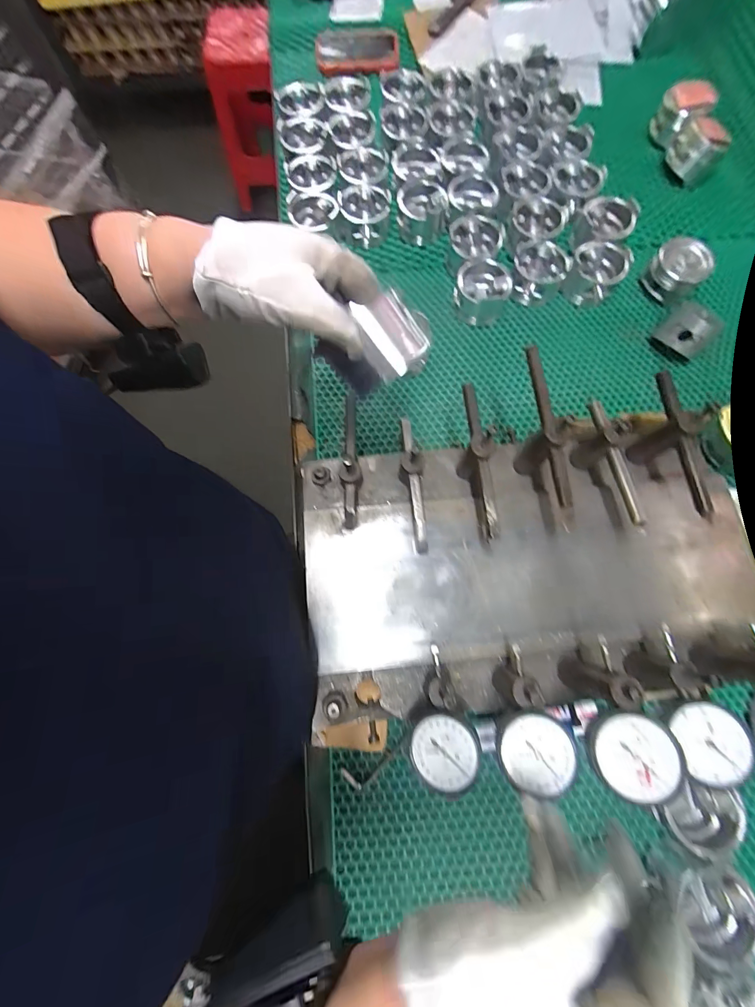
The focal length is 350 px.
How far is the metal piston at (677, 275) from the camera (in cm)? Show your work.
Opposite edges: (646, 294), (707, 245)
Actual size: about 12.0 cm
Apparent size = sqrt((707 - 646)^2 + (294 - 245)^2) = 78 px
Distance = focal length * actual size / apparent size = 350 * 12.0 / 78 = 53.8 cm
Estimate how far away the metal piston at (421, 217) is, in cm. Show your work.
Opposite edges: (421, 179), (421, 247)
Actual size: about 11.0 cm
Apparent size = 247 - 179 = 68 px
Distance = focal length * actual size / apparent size = 350 * 11.0 / 68 = 56.6 cm
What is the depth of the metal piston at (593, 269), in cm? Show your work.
Opposite edges: (567, 273), (628, 273)
Actual size: about 9.4 cm
Apparent size = 628 - 567 = 61 px
Distance = focal length * actual size / apparent size = 350 * 9.4 / 61 = 53.9 cm
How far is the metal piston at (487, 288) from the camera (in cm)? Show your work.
Opposite edges: (483, 258), (483, 326)
Actual size: about 10.2 cm
Apparent size = 326 - 258 = 68 px
Distance = focal length * actual size / apparent size = 350 * 10.2 / 68 = 52.5 cm
